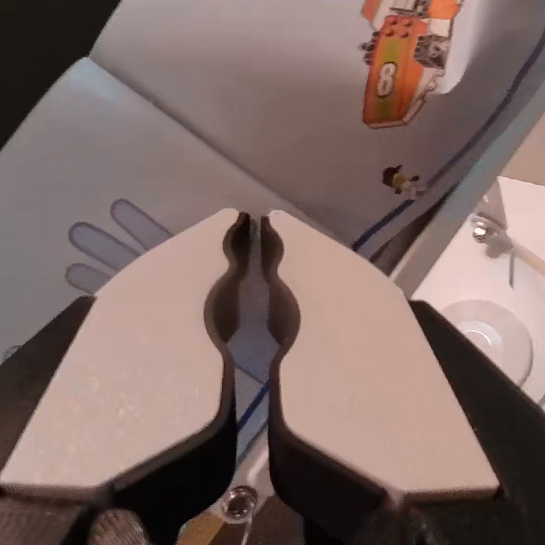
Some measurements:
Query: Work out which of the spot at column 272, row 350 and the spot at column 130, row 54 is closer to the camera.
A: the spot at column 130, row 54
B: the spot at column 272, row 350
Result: A
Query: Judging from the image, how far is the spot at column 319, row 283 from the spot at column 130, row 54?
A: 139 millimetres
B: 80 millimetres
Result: B
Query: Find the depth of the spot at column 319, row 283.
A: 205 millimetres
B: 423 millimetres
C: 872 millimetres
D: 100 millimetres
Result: D
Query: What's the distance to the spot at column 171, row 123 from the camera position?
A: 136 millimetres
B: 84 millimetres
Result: A
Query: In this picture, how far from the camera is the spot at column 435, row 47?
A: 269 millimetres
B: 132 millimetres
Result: B
